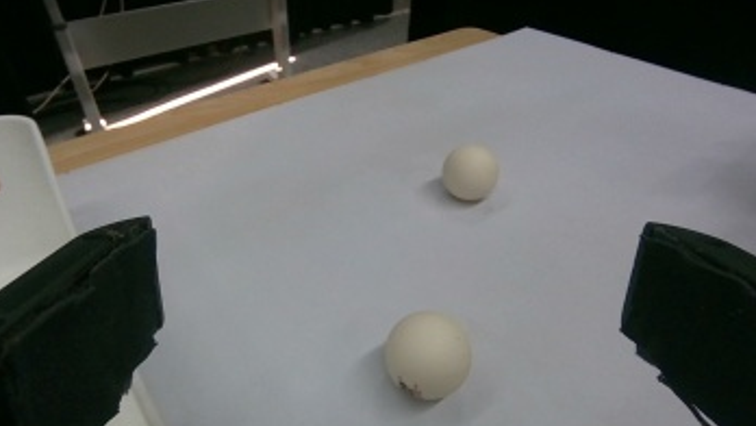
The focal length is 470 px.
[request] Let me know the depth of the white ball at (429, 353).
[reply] ~205 mm
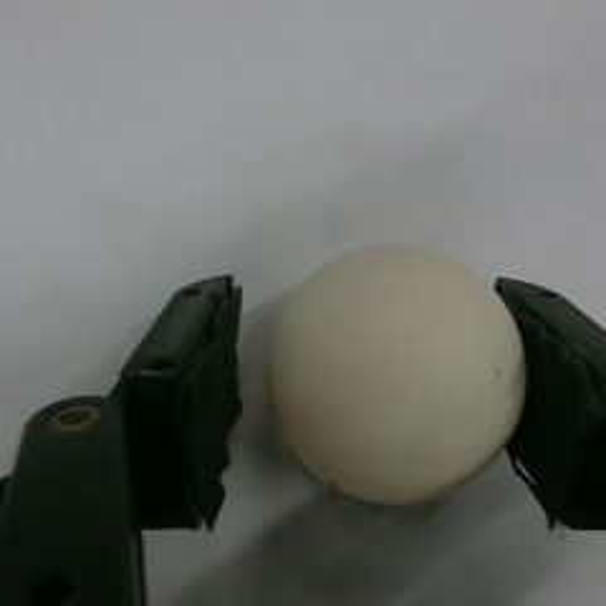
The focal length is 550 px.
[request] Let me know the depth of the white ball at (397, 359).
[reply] ~75 mm
